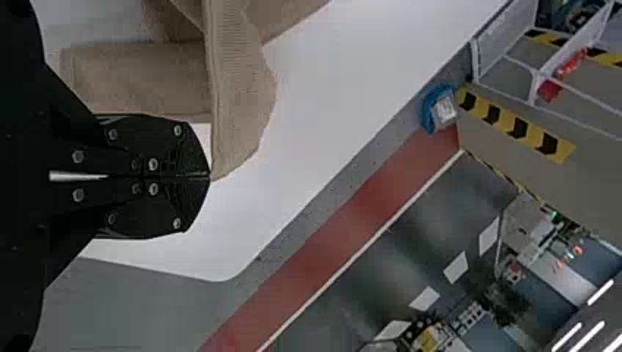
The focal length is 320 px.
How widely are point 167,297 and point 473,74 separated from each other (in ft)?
7.900

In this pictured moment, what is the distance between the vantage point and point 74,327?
4.900 feet

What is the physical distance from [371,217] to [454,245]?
320.5cm

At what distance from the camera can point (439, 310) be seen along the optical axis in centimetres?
885.5

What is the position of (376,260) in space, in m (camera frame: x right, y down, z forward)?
(0.648, 0.919, 3.413)

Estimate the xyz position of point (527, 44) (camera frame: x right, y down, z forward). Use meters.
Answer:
(1.443, -0.887, 2.152)

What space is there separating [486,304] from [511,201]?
28.763ft

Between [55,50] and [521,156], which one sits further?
[521,156]

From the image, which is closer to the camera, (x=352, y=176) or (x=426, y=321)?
(x=352, y=176)

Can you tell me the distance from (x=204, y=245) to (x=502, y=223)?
7.268m

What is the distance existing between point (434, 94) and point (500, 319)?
13.486 meters

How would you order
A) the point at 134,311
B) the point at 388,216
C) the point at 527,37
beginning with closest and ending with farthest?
1. the point at 134,311
2. the point at 527,37
3. the point at 388,216

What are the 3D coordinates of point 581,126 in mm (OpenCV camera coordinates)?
(1504, -271, 1785)

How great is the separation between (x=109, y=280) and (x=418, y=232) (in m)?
3.138

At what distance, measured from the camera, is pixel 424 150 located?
8.285 ft

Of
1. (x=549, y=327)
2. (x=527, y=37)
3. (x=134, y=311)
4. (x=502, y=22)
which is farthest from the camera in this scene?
(x=549, y=327)

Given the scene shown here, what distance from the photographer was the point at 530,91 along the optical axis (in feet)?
5.987

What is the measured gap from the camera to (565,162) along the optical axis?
5.996 ft

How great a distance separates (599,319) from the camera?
8260 millimetres

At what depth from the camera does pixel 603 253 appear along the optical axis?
10.515m

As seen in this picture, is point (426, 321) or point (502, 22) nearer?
point (502, 22)

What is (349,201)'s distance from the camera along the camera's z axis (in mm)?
2314

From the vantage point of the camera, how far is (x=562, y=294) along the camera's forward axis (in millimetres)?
11565
